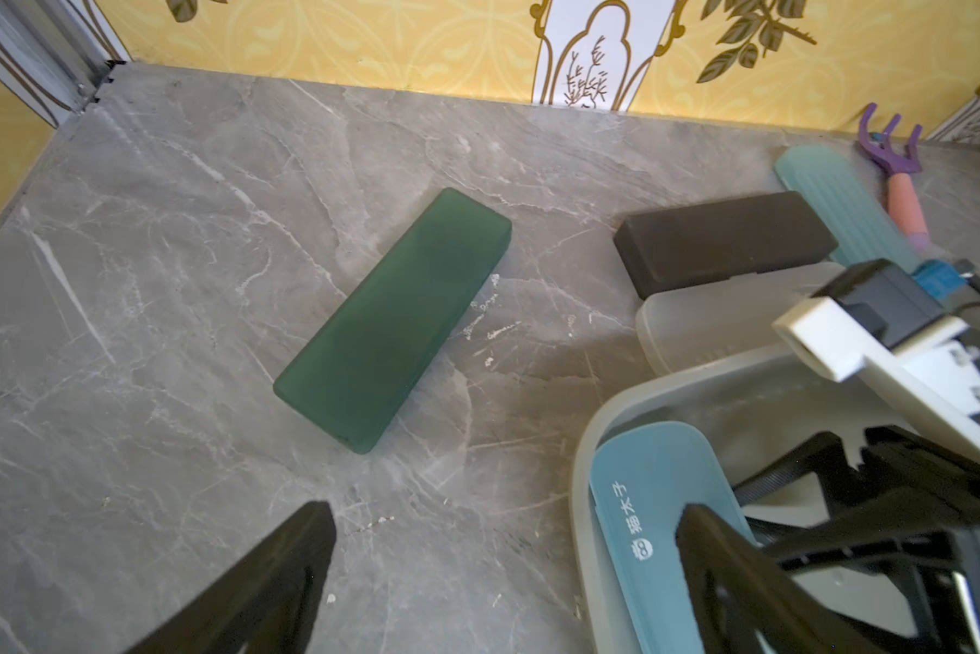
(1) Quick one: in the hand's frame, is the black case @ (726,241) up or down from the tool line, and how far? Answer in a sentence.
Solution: Shift 0.1cm up to line up.
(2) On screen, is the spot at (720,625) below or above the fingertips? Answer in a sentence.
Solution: The spot at (720,625) appears below the fingertips in the image.
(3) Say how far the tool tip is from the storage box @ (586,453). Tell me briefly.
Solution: Approximately 10.5cm.
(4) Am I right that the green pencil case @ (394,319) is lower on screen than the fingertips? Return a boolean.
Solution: False.
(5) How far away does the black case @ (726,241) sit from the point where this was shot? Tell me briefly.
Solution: 31.5cm from the camera.
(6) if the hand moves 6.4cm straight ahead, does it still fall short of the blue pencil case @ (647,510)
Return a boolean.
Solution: true
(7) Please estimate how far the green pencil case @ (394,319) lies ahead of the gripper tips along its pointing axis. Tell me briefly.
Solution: Looks like 16.2cm.
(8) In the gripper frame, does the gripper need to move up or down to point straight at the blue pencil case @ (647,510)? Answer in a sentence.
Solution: Go down.
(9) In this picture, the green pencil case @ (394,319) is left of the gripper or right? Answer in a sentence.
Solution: For the green pencil case @ (394,319), it's left.
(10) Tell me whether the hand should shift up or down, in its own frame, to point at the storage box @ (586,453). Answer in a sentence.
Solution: Go down.
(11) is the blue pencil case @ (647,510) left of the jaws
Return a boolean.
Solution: false
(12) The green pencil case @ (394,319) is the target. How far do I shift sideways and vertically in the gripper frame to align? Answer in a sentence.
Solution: Move 7.1cm left and 2.6cm down.
